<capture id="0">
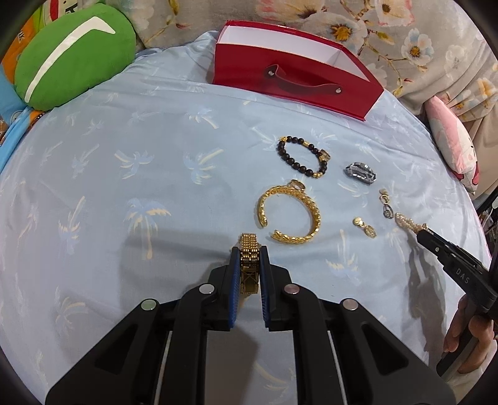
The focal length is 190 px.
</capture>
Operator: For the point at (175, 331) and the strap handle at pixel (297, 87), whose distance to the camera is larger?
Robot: strap handle at pixel (297, 87)
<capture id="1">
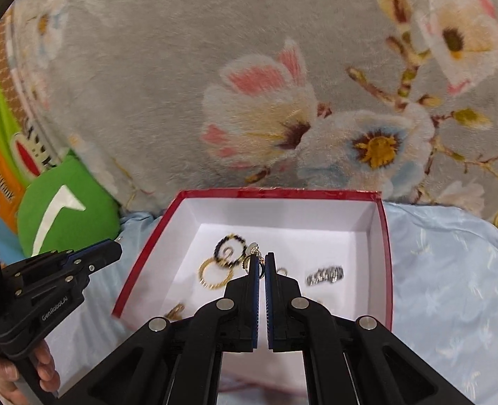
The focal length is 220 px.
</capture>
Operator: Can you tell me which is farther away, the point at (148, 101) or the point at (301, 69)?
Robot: point at (148, 101)
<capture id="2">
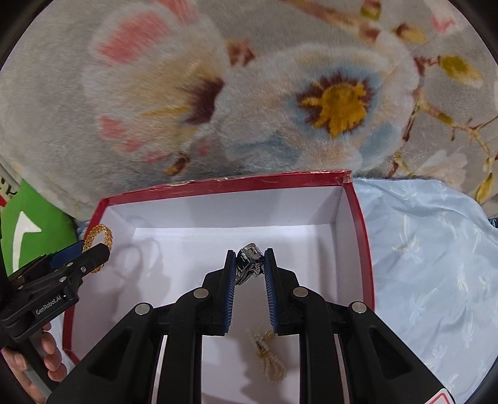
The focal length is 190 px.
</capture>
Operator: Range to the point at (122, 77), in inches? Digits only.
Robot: 4.5
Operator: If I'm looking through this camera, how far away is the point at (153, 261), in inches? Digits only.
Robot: 10.0
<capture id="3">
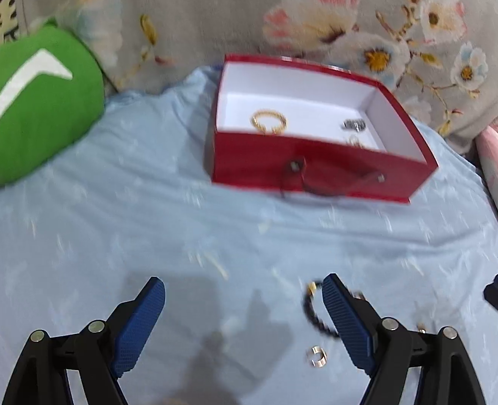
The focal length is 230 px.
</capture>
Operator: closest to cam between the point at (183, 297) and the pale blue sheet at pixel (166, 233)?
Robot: point at (183, 297)
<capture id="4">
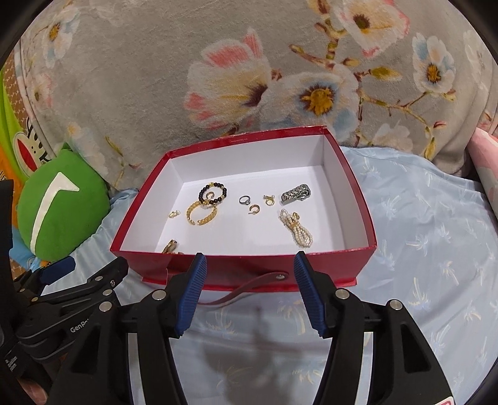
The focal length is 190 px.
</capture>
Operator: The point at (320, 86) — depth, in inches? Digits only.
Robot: 11.5
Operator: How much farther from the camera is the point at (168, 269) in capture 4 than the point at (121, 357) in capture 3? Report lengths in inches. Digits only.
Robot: 6.2
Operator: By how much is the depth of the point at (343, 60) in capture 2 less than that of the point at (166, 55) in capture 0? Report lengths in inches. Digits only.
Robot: 9.4
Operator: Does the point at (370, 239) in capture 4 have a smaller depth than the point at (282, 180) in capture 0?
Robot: Yes.
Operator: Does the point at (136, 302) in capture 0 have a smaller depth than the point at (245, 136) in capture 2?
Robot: Yes.
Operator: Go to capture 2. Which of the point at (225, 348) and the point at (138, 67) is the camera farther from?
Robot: point at (225, 348)
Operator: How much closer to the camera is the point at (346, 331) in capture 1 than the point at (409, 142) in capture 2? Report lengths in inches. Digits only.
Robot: 4.2
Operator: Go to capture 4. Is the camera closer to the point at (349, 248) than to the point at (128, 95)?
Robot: Yes.
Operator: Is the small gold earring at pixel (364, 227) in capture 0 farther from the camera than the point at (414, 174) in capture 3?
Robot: No.
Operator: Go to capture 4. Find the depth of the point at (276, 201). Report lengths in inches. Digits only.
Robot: 13.2
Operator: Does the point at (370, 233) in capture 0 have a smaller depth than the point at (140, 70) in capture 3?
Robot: Yes.
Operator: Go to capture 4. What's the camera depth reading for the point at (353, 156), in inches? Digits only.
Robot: 13.7
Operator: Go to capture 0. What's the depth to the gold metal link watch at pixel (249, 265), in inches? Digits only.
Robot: 4.5
